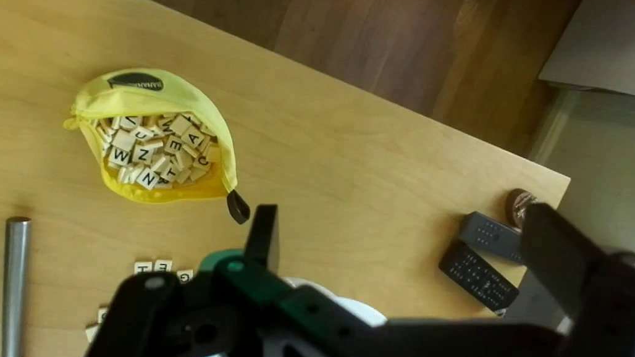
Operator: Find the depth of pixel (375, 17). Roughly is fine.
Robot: 131 centimeters
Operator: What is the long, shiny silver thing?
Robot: It is a metal rod or tube.
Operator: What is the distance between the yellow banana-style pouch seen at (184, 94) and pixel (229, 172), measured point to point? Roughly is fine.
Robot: 9 centimeters
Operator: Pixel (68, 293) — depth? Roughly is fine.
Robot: 52 centimeters
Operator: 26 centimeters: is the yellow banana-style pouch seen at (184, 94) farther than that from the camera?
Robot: Yep
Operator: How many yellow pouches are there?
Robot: Just one.
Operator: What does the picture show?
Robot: A black gripper is over a light wooden table that holds an open yellow pouch of letter tiles, some loose tiles, a metal rod and dark remote-like objects.
